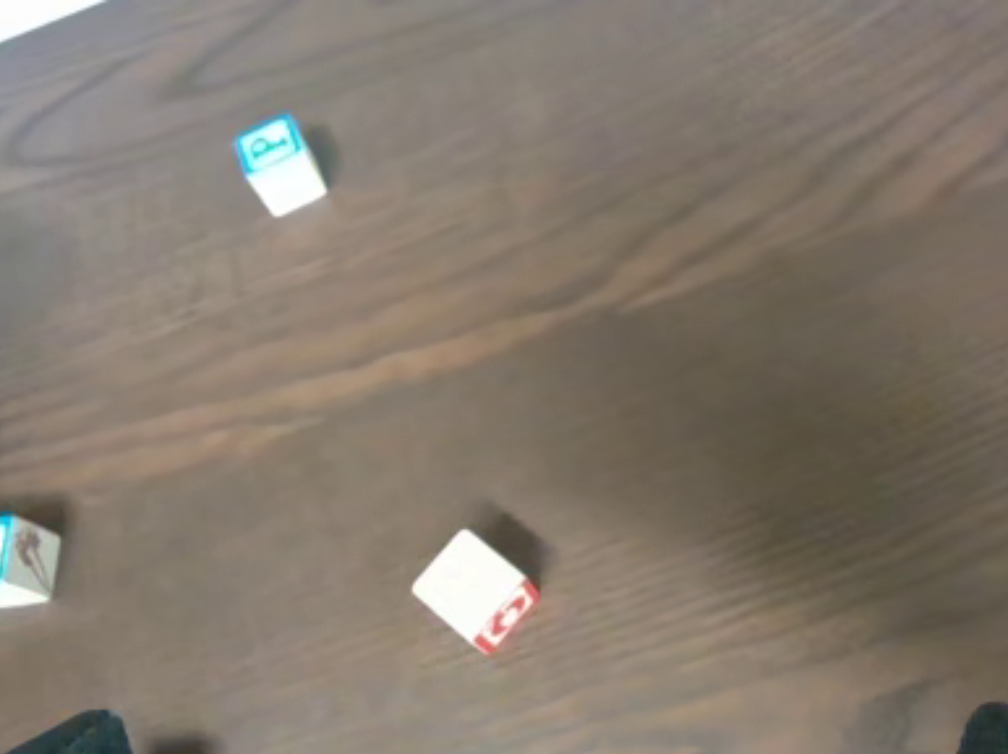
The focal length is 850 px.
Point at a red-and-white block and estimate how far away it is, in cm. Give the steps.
Pixel: (473, 588)
Edges: (436, 556), (515, 624)
Size in pixels = sqrt((515 - 436)**2 + (624 - 556)**2) = 104 px
True size ~ 3.8 cm
Distance = focal length * true size / size in pixels = 850 * 3.8 / 104 = 31.1 cm
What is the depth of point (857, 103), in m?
0.386
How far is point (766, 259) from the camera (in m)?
0.363
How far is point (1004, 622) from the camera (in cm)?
29.1
